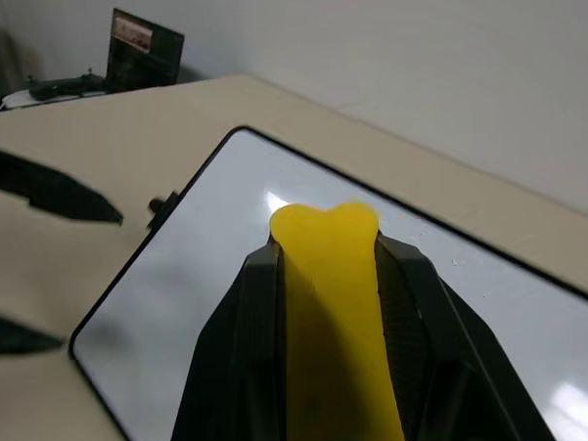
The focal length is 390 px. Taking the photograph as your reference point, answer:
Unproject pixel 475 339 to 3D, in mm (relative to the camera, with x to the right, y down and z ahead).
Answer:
(31, 20, 65)

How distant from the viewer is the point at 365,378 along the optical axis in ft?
0.281

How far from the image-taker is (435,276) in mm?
76

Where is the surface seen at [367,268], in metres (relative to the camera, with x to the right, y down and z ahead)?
(0.018, 0.012, 0.097)

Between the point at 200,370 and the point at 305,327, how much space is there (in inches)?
1.31

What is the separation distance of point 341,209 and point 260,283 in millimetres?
38

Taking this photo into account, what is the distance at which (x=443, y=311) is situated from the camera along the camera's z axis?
6.8 centimetres

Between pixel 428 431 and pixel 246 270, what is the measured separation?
45 mm

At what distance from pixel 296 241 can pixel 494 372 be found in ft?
0.175

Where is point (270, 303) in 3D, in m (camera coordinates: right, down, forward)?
(-0.004, 0.015, 0.072)

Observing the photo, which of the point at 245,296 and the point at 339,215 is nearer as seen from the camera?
the point at 245,296

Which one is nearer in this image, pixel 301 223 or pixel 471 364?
pixel 471 364

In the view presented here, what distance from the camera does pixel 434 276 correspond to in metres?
0.076

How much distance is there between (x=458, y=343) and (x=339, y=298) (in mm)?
34

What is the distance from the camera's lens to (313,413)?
0.084 m

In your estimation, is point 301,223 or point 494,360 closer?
point 494,360

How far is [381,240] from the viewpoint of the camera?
97mm

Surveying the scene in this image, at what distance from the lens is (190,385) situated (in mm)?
61

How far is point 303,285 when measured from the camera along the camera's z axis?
0.094m

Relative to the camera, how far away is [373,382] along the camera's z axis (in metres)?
0.085
